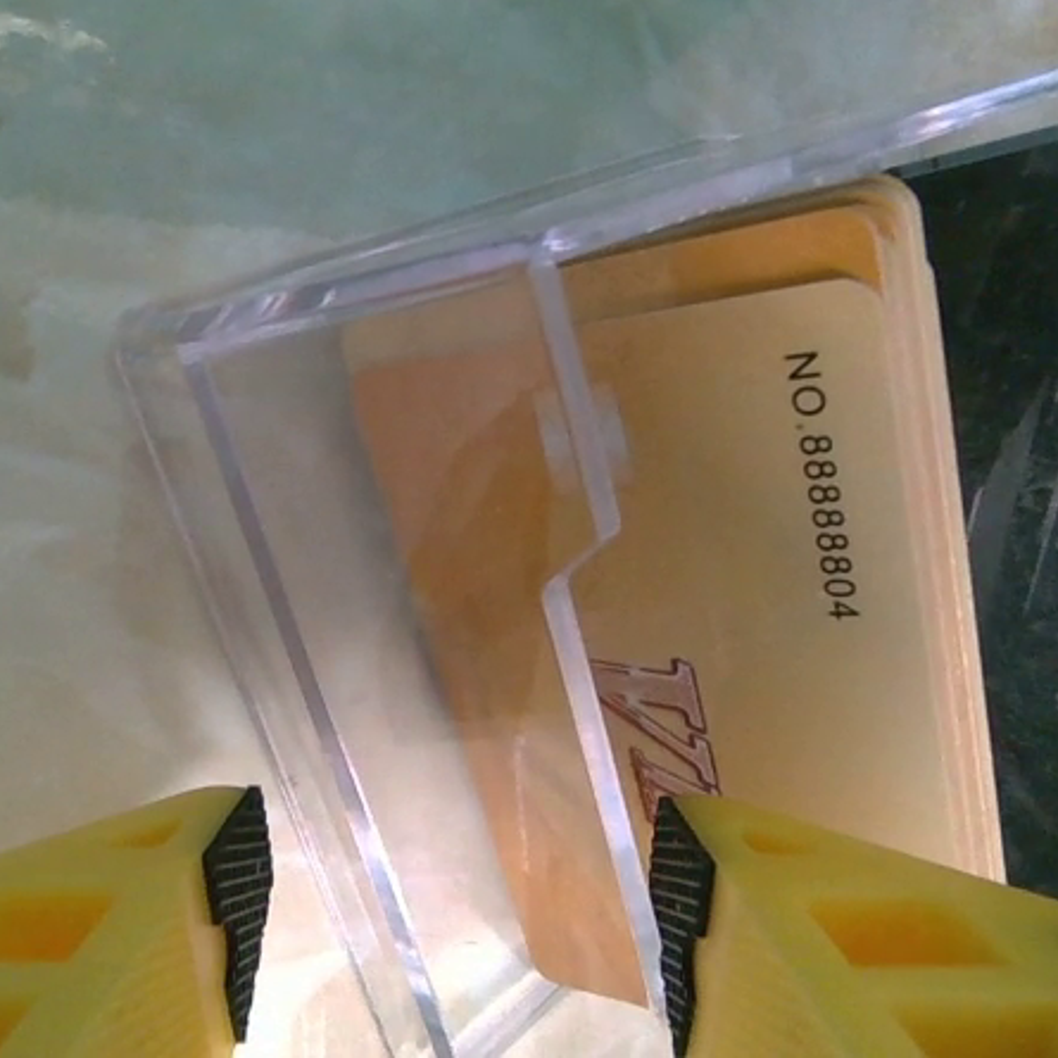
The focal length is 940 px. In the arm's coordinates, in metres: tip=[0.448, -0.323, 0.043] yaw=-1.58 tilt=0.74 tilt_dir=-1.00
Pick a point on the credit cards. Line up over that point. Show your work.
Credit cards: pixel (754, 536)
Spot straight below the gripper: (337, 765)
Error right in the picture ≈ 0.018 m
Error up in the picture ≈ 0.031 m
Picture right, in the arm's axes = (cos(yaw), sin(yaw)) = (cos(-1.58), sin(-1.58)) = (-0.009, -1.000)
Picture up, in the arm's axes = (-sin(yaw), cos(yaw)) = (1.000, -0.009)
Move = error right × picture right + error up × picture up = 0.018 × (-0.009, -1.000) + 0.031 × (1.000, -0.009) = (0.031, -0.018) m
New position = tip + move = (0.448, -0.323) + (0.031, -0.018) = (0.479, -0.341) m
Distance to move = √(0.031² + (-0.018)²) = 0.036 m
Lined up already (within 0.02 m)? 0.036 ≥ 0.02, so no
